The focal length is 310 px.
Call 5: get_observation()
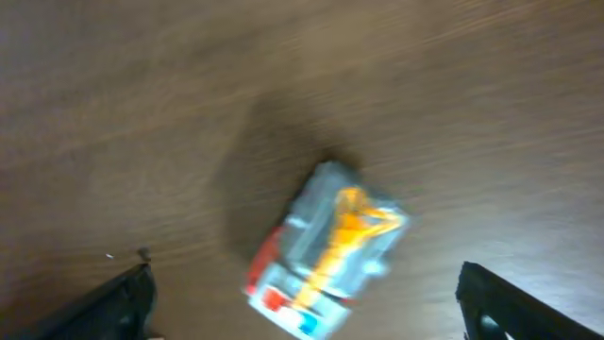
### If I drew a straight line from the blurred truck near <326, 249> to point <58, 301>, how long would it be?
Roughly 229 mm.

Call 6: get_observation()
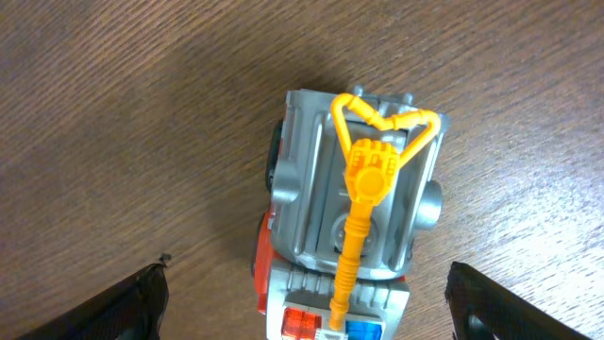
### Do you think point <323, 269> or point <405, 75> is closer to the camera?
The closer one is point <323, 269>.

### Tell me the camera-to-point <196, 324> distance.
Estimated at 174 mm.

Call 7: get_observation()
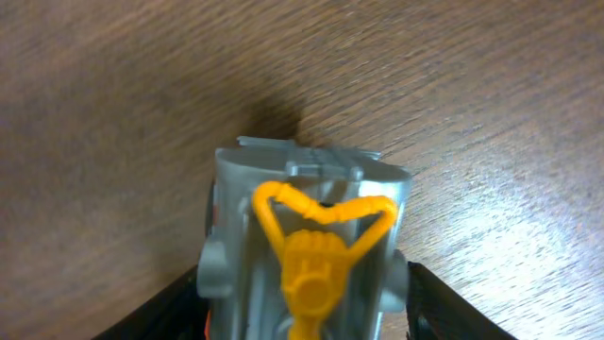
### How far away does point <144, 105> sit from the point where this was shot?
I'd say 121 mm.

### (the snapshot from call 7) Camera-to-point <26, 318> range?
It's roughly 140 mm from the lens.

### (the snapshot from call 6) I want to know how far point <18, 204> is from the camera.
I'd estimate 166 mm.

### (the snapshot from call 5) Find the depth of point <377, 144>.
Approximately 192 mm.

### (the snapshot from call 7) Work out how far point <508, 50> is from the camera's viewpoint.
About 119 mm from the camera.

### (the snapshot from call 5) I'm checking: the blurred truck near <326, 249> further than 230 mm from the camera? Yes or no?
no

